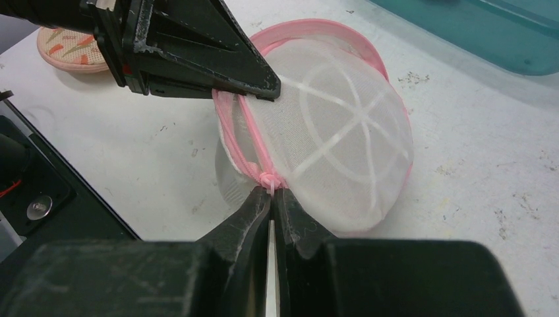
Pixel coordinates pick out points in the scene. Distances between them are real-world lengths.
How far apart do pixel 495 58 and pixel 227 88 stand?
351mm

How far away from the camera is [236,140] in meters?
0.17

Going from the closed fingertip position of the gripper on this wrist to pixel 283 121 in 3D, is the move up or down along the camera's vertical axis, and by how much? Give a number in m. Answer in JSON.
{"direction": "up", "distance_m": 0.040}

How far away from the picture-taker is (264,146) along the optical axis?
15.8 cm

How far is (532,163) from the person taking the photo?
0.961 feet

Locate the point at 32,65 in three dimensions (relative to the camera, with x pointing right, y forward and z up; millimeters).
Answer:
(-399, 461, 152)

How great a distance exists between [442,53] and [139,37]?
377 millimetres

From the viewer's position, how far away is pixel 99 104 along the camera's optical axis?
40.4 cm

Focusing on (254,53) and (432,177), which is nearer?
(254,53)

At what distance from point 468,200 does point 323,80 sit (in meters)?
0.21

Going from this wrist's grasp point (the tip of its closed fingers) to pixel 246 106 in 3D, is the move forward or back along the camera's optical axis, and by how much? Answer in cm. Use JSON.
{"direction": "forward", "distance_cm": 1.9}

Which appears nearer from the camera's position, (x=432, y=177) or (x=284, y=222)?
(x=284, y=222)

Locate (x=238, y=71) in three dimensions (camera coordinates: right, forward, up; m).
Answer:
(-0.022, 0.165, 0.050)

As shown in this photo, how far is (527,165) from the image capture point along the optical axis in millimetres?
292

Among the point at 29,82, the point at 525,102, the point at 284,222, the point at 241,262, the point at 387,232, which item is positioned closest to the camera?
the point at 241,262

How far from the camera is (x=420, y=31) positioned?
15.48 inches

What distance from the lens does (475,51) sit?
0.35m

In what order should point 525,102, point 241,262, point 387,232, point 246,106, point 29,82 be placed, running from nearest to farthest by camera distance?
point 241,262 → point 246,106 → point 387,232 → point 525,102 → point 29,82

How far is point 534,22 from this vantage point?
0.27m

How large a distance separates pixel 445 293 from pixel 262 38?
7.54 inches

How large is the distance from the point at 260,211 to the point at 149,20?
0.351 ft

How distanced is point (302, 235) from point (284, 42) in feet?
0.51

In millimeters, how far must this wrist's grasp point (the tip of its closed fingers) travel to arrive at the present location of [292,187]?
14

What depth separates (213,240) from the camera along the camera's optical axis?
79mm

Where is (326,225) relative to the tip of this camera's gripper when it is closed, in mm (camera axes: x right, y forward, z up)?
(31, 14, -20)

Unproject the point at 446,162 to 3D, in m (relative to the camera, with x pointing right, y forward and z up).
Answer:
(0.182, 0.305, -0.004)

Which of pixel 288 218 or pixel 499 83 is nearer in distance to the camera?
pixel 288 218
